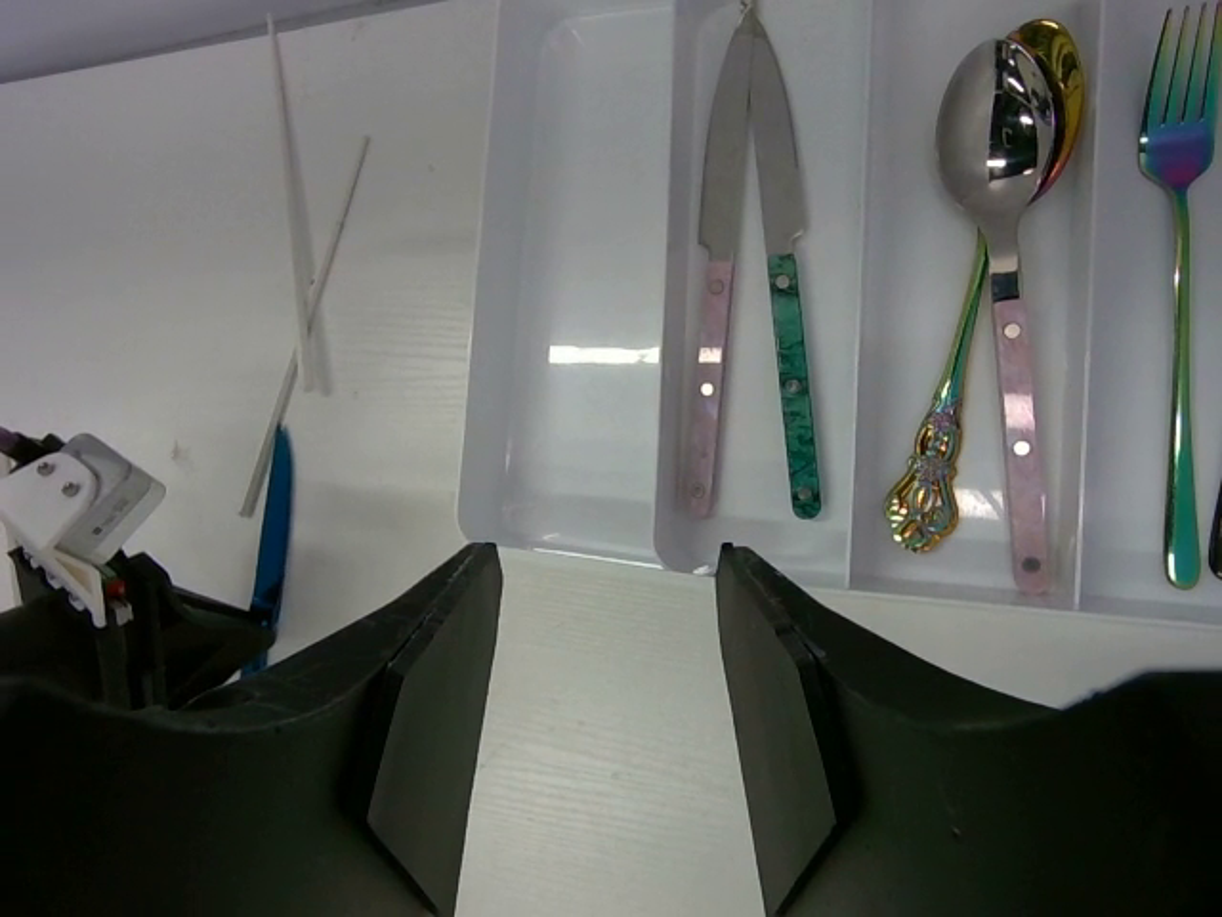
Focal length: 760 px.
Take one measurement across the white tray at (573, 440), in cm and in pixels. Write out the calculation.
Real size ≈ 28.7 cm
Edges: (480, 257), (1169, 310)
Size in pixels = √((1169 − 480)² + (310 − 257)²) = 691 px
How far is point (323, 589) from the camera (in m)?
0.431
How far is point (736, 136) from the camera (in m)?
0.343
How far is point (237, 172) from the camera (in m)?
0.456
